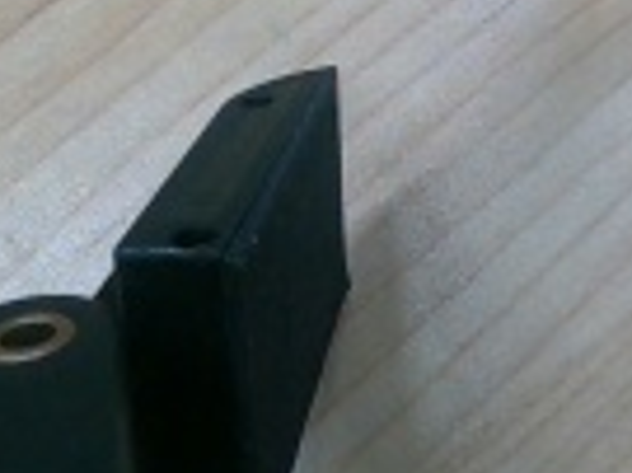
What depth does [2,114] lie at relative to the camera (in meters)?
0.125

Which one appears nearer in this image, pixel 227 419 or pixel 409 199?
pixel 227 419

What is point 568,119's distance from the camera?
11.3cm

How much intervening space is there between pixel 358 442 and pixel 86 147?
0.047 meters

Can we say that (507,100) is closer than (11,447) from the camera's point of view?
No

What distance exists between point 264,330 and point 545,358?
0.129 ft

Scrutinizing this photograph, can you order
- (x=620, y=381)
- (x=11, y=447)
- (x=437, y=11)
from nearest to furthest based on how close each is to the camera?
1. (x=11, y=447)
2. (x=620, y=381)
3. (x=437, y=11)

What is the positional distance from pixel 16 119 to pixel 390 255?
4.7 centimetres

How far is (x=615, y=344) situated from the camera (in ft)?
0.337

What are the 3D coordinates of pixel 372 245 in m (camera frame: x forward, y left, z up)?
(0.111, -0.006, -0.001)

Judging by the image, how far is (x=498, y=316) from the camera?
106mm

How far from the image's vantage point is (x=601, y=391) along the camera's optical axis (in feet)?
0.331

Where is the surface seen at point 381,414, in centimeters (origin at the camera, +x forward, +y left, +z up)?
(10.4, -0.7, -1.8)

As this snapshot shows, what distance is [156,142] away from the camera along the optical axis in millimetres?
121

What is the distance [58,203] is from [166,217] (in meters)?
0.049

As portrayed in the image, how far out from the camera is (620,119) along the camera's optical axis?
0.112 meters

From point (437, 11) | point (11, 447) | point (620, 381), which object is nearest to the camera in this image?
point (11, 447)

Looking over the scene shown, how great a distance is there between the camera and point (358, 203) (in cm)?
11.4

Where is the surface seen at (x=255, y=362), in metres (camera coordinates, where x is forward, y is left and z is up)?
(0.073, 0.004, -0.009)

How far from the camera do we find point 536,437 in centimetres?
10.0

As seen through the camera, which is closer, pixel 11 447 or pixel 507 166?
pixel 11 447

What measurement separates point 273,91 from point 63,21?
0.154 feet
